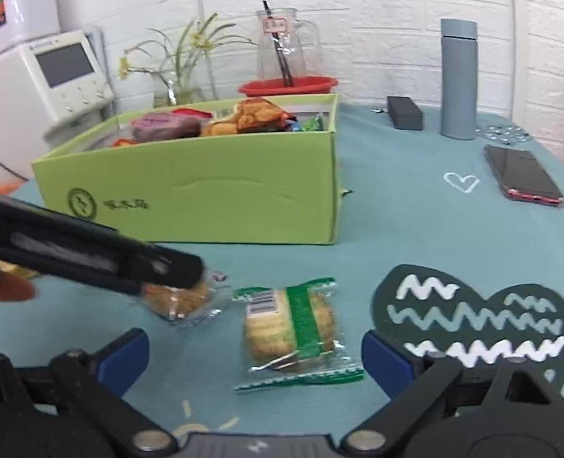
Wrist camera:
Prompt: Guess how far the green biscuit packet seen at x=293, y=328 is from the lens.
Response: 0.185 meters.

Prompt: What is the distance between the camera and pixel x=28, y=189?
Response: 0.502 meters.

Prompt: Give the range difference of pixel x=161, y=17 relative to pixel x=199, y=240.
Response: 0.420 meters.

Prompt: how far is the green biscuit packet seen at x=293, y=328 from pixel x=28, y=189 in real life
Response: 0.546 meters.

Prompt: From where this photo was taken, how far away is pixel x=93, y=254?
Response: 0.118 meters.

